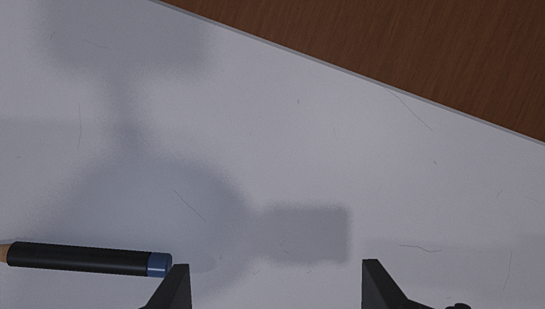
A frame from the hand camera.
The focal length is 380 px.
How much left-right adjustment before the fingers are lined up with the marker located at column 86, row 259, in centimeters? 9.2 centimeters left
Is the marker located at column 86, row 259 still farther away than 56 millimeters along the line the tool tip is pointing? No
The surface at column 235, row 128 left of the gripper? Yes
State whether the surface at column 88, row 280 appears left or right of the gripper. Left
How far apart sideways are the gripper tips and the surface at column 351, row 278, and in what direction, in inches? 1.6 inches right
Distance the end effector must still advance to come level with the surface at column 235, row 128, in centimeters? 4.5 centimeters
